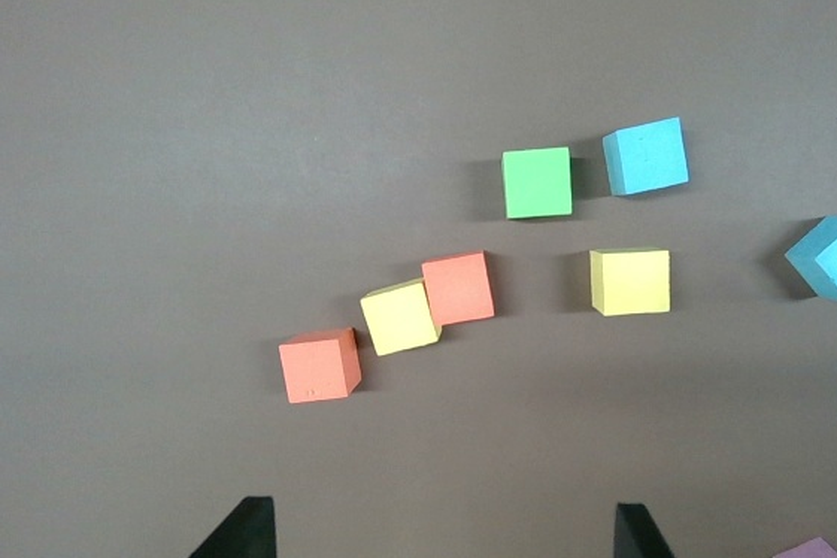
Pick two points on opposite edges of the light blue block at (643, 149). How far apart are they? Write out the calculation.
Actual span ≈ 5.9 cm
Edge pixels: (639, 125), (652, 190)
Apparent span = √((652 − 639)² + (190 − 125)²) = 66 px
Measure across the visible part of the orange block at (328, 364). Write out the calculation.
Actual span ≈ 7.3 cm
Edge pixels: (283, 371), (357, 360)
Apparent span = √((357 − 283)² + (371 − 360)²) = 75 px
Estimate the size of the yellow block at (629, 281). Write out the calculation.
Actual span ≈ 7.4 cm
Edge pixels: (591, 283), (668, 280)
Apparent span = √((668 − 591)² + (283 − 280)²) = 77 px
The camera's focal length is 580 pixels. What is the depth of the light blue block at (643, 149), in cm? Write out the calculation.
Distance from the camera = focal length × actual span ÷ apparent span = 580 × 5.9 ÷ 66 = 51.8 cm
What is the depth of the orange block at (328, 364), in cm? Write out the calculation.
Distance from the camera = focal length × actual span ÷ apparent span = 580 × 7.3 ÷ 75 = 56.5 cm
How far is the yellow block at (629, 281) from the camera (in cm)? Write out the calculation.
Distance from the camera = focal length × actual span ÷ apparent span = 580 × 7.4 ÷ 77 = 55.7 cm
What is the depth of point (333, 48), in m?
0.57
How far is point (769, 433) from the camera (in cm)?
63.7
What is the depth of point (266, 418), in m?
0.64
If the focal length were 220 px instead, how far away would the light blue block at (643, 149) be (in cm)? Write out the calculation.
Distance from the camera = focal length × actual span ÷ apparent span = 220 × 5.9 ÷ 66 = 19.7 cm
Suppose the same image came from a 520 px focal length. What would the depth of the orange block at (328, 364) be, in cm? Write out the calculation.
Distance from the camera = focal length × actual span ÷ apparent span = 520 × 7.3 ÷ 75 = 50.6 cm
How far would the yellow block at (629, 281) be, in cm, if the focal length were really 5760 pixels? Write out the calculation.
Distance from the camera = focal length × actual span ÷ apparent span = 5760 × 7.4 ÷ 77 = 553.6 cm
